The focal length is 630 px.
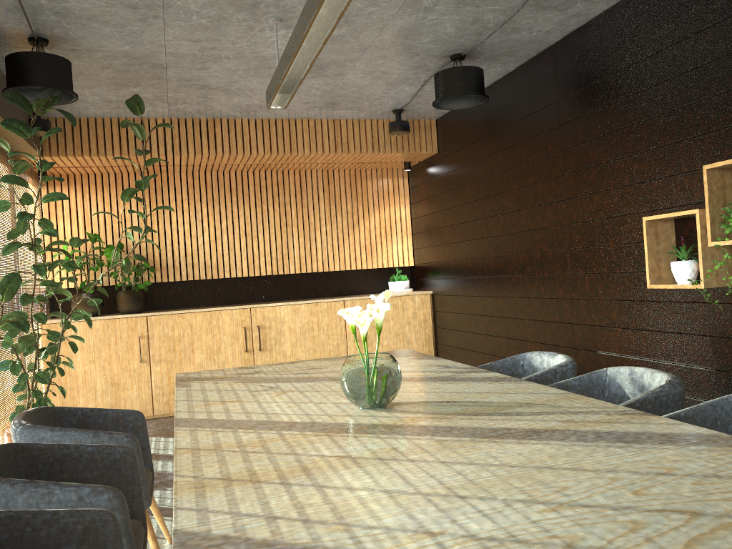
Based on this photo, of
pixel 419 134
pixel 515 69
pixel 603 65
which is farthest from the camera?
pixel 419 134

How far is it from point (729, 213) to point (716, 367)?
1071 millimetres

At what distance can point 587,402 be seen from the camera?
110 inches

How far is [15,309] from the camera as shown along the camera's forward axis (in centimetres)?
655

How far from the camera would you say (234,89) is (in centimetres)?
635

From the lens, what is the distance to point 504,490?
176 cm

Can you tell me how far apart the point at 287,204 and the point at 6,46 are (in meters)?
4.28

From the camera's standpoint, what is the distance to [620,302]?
5006 millimetres

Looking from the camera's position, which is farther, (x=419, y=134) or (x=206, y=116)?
(x=419, y=134)

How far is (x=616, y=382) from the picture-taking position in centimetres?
360

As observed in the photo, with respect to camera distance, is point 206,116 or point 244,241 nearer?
point 206,116

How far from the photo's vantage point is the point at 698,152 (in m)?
4.18

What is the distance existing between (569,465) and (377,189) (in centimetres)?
747

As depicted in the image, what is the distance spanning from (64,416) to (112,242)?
15.9 ft

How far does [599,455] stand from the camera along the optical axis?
6.62 feet

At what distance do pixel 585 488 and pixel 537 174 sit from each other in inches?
184

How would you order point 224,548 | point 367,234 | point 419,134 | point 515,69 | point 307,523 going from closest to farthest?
point 224,548, point 307,523, point 515,69, point 419,134, point 367,234

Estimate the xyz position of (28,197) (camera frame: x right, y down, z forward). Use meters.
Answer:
(-2.99, -0.68, 5.62)

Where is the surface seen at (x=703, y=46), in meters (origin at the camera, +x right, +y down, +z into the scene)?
(2.17, -1.47, 4.08)

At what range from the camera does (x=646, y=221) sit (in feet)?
14.3

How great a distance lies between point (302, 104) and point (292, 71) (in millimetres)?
3080

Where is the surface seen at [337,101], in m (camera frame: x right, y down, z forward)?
(-0.31, -1.92, 7.05)

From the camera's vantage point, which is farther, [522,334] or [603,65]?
[522,334]
